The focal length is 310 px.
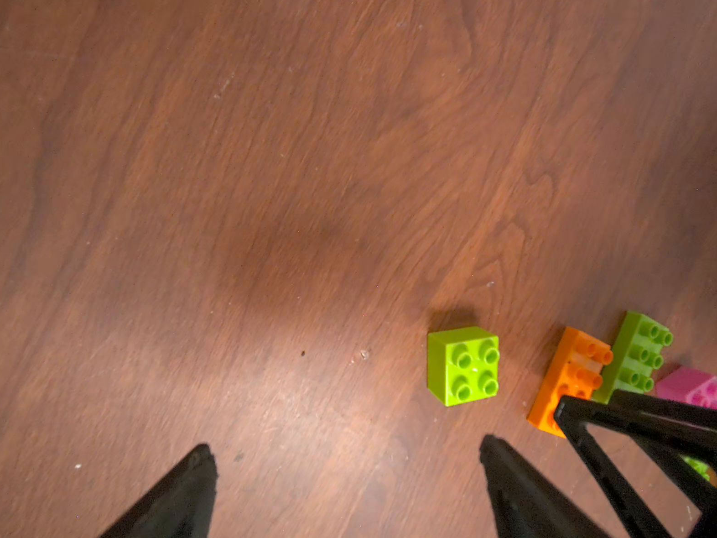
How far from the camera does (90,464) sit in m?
0.13

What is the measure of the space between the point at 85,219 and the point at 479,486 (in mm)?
254

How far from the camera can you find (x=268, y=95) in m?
0.14

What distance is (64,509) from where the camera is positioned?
0.432ft

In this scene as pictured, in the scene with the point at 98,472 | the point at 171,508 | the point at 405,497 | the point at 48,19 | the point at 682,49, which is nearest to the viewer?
the point at 171,508

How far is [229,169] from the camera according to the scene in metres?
0.14

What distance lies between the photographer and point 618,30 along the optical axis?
0.626 feet

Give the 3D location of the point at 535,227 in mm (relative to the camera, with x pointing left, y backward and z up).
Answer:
(-107, -189, 23)

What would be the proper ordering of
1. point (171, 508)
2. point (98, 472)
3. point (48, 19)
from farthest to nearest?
point (98, 472)
point (48, 19)
point (171, 508)

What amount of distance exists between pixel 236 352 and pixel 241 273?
3.6 centimetres

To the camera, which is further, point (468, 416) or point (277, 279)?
point (468, 416)

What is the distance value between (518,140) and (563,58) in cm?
5.2

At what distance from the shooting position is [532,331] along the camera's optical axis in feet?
0.64

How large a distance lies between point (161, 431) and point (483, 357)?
16.1 cm

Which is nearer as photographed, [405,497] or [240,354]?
[240,354]

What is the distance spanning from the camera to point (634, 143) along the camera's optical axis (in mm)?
204

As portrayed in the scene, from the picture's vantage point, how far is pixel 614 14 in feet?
0.62

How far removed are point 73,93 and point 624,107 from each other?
290 millimetres

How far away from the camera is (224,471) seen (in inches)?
5.91

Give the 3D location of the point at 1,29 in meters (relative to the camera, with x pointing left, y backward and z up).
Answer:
(0.129, -0.110, 0.081)

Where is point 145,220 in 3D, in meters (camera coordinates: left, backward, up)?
(0.091, -0.129, 0.019)

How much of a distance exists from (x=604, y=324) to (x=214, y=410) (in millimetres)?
249

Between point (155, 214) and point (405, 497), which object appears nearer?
point (155, 214)
